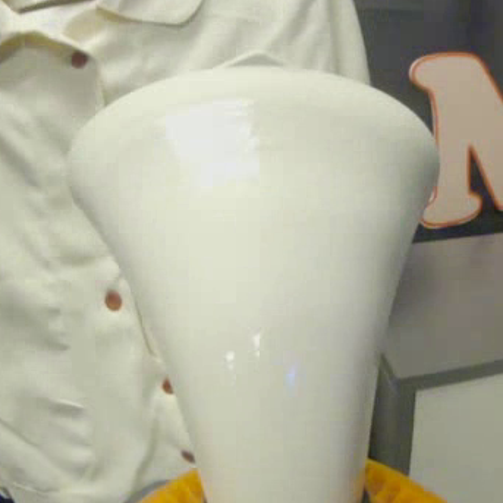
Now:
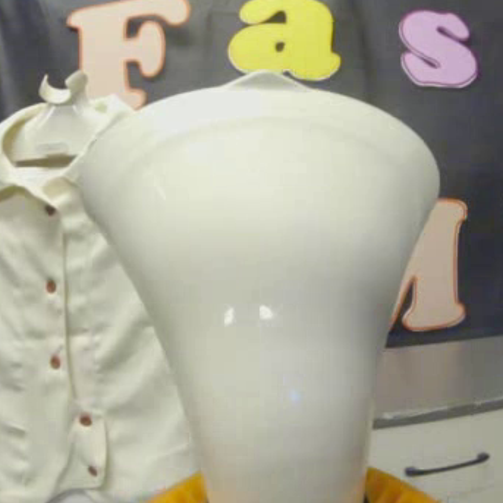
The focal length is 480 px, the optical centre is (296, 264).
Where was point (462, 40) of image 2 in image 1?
out of view
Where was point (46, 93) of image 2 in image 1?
out of view
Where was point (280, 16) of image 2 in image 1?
out of view
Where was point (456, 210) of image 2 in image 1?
out of view
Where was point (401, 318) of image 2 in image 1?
out of view
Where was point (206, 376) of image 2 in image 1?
moved
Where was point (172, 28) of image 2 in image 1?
out of view
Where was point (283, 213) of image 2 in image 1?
moved
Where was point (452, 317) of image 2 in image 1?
out of view
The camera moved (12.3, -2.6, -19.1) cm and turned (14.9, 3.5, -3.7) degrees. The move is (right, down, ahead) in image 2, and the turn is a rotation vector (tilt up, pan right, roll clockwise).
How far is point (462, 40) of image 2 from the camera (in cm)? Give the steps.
Match in image 1: out of view, so can't triangulate
Estimated depth ≈ 93.9 cm
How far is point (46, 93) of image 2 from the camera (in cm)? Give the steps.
Match in image 1: out of view, so can't triangulate
Estimated depth ≈ 53.0 cm
